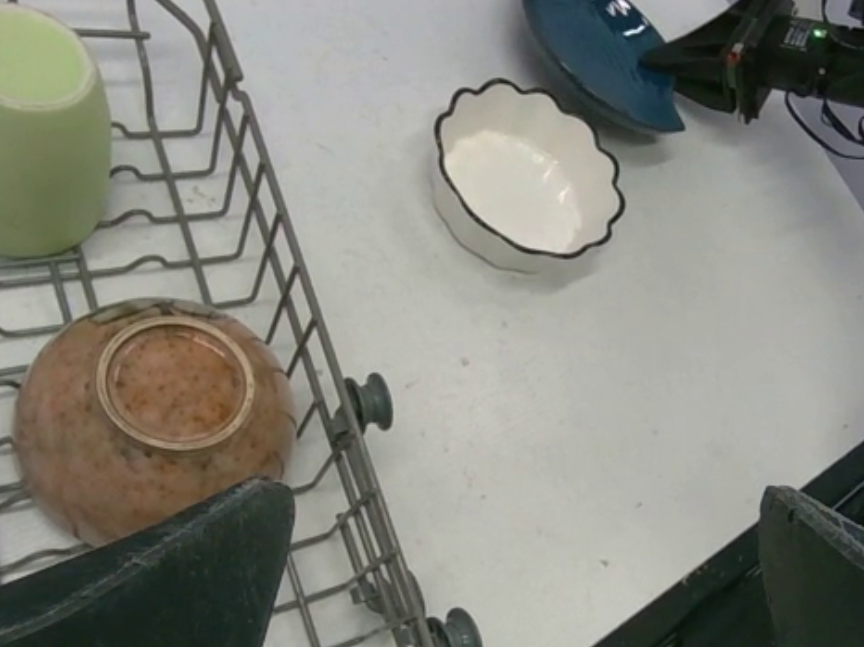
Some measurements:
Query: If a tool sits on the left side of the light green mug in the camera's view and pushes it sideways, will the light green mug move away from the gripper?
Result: no
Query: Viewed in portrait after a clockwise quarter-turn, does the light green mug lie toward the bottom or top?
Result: top
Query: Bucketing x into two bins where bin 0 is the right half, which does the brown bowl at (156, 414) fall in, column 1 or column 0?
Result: column 1
